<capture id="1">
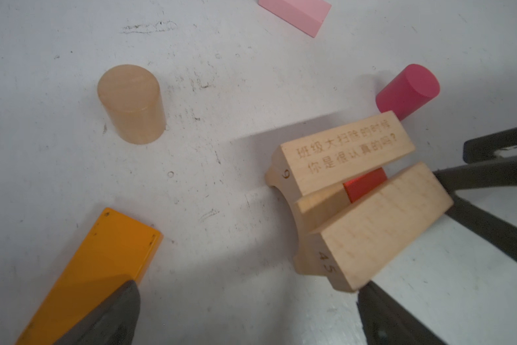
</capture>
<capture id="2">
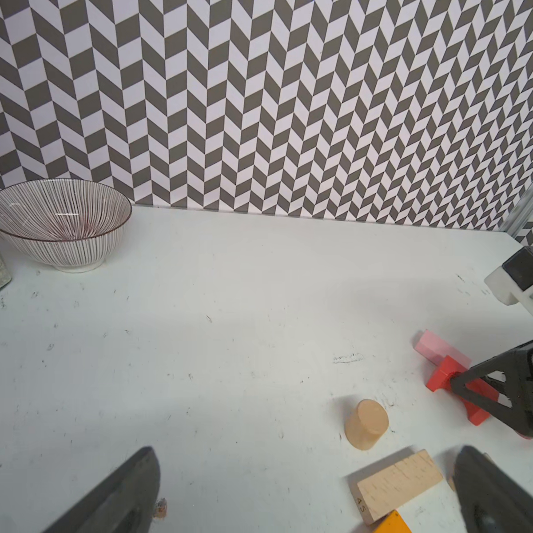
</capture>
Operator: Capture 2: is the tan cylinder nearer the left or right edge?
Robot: right
